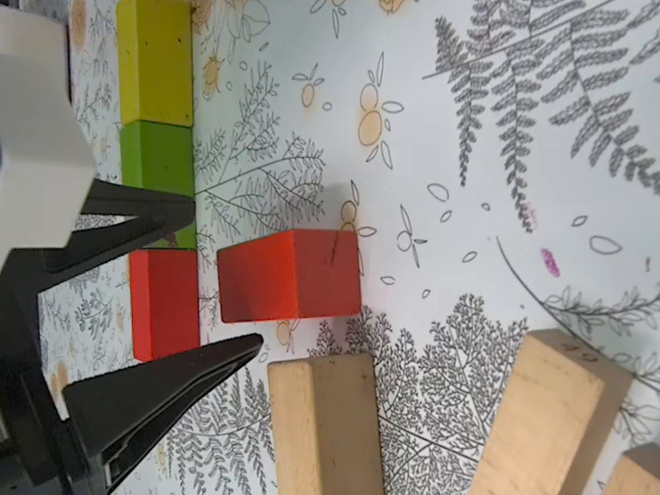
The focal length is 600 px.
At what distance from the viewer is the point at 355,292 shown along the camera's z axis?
0.224 metres

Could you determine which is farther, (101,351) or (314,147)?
(101,351)

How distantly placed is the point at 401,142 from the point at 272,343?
0.368 feet

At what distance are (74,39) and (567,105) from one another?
1.503ft

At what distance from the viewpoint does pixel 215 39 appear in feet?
1.047

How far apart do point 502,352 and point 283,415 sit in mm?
84

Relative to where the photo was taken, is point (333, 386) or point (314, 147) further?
point (314, 147)

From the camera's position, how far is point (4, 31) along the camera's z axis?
0.499 m

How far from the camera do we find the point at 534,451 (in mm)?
145

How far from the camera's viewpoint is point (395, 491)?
0.678ft

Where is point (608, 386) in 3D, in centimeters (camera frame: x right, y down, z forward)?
(6.5, 3.1, 13.3)

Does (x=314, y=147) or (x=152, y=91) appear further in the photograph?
(x=152, y=91)

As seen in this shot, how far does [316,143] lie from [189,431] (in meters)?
0.191

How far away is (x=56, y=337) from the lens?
1.984 ft

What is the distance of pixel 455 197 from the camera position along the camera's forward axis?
0.620ft

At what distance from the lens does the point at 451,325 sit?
0.617ft

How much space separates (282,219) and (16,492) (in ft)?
0.467

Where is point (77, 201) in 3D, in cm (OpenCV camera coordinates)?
(-5.7, -0.9, 14.3)

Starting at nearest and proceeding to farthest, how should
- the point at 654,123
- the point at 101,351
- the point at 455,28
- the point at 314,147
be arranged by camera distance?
1. the point at 654,123
2. the point at 455,28
3. the point at 314,147
4. the point at 101,351

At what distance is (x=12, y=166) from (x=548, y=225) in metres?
0.128

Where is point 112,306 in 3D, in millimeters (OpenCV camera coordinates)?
(-161, 45, 456)

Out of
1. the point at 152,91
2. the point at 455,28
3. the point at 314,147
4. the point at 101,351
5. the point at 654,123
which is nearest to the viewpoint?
the point at 654,123

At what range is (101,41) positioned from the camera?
46.0cm
